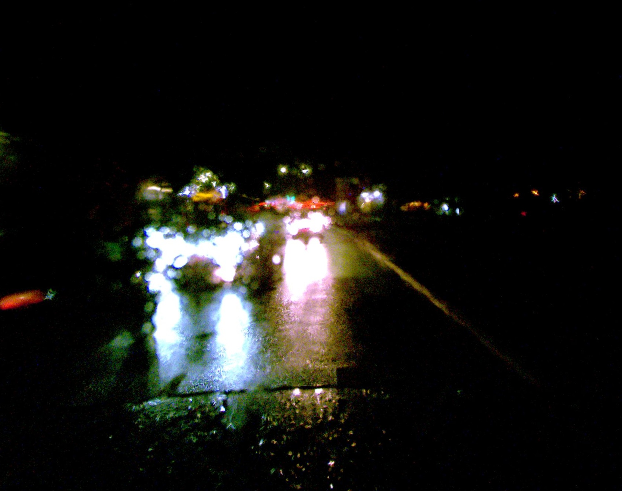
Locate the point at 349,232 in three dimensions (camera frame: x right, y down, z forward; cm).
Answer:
(253, -85, 2170)

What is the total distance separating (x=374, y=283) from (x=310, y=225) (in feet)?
42.9

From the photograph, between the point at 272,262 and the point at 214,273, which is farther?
the point at 272,262

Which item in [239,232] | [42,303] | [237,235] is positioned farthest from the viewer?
[239,232]

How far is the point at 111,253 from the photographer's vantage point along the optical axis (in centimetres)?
427

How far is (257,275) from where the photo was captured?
9.42 metres

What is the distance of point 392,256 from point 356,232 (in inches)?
436

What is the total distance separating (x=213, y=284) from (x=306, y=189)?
61597 mm

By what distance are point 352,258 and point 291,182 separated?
67.8m

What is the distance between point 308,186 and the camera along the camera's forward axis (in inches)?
2775

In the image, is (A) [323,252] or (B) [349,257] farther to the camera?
(A) [323,252]

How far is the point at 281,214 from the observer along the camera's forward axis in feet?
256

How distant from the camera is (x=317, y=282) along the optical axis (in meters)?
8.10

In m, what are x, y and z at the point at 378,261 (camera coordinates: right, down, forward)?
(2.19, 0.50, 10.85)

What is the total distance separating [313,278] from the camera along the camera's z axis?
341 inches

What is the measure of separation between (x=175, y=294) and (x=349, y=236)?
1301 centimetres

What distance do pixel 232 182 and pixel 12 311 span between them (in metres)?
74.3

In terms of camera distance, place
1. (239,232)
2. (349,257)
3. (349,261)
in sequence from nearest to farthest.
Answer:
1. (239,232)
2. (349,261)
3. (349,257)

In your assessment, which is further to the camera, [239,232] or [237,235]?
[239,232]

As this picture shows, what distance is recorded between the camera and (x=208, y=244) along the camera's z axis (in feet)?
28.2

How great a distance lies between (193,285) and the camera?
8.35m

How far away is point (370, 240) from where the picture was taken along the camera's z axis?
16046mm

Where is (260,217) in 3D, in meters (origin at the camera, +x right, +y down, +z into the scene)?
(-5.04, -2.89, 34.59)
